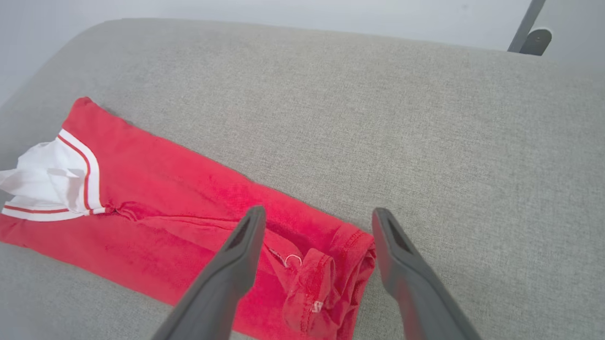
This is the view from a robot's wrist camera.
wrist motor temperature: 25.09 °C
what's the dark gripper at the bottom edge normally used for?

grasping and holding objects

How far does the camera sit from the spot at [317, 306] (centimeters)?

around 15.5 cm

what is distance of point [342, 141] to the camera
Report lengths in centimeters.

around 28.4 cm

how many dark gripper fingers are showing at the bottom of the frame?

Two gripper fingers are showing.

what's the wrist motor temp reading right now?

The wrist motor temperature reads 25.09 °C.

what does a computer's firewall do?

filters network traffic

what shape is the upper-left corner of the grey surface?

rounded

